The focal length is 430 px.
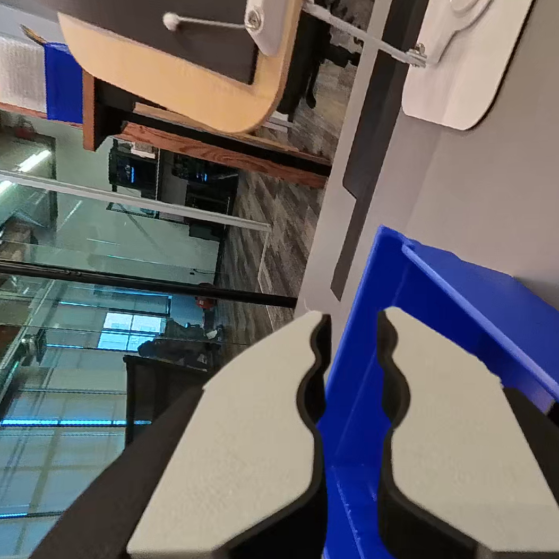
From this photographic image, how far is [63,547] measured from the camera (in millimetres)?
64

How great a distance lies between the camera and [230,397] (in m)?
0.092

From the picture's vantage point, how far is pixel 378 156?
20.77 inches

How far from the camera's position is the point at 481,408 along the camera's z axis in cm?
7.9

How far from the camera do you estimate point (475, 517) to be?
57 mm

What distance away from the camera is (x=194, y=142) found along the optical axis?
2748 mm

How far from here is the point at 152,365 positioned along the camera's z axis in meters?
1.191

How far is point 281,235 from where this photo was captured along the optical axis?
4.002 metres
